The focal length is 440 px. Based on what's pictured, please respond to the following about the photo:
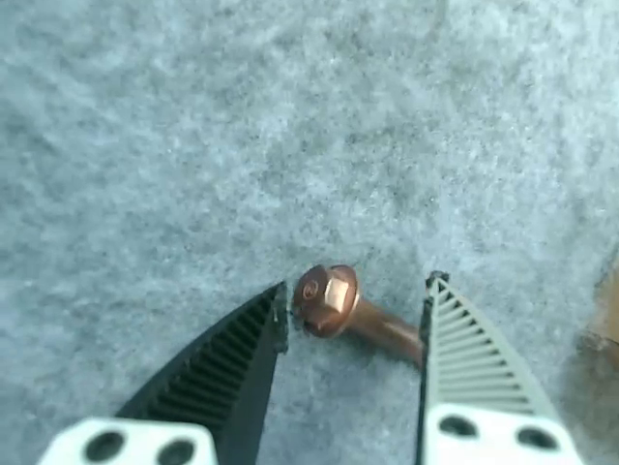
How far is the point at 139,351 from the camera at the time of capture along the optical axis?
0.108 metres

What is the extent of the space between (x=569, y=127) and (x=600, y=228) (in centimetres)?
4.4

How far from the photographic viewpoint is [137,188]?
10.2 centimetres

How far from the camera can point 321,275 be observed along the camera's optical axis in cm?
11.9

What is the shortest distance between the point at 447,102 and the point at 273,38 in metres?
0.057

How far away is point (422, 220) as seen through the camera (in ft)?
0.445

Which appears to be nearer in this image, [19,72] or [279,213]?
[19,72]

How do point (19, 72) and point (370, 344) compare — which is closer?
point (19, 72)

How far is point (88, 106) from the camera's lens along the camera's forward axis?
96mm

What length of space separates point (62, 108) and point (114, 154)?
14mm

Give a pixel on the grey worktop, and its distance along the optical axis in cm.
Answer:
(194, 145), 10.6 cm

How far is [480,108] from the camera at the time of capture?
0.452ft

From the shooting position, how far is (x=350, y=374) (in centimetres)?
13.4

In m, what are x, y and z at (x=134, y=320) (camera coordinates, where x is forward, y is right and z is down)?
(0.107, -0.043, 0.021)

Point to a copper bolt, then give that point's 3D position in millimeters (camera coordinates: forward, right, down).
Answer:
(329, 299), at (115, 5, 18)

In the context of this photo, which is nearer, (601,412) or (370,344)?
(370,344)

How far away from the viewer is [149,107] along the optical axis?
10.1 cm

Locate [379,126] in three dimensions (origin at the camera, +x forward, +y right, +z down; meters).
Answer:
(0.125, 0.020, -0.030)
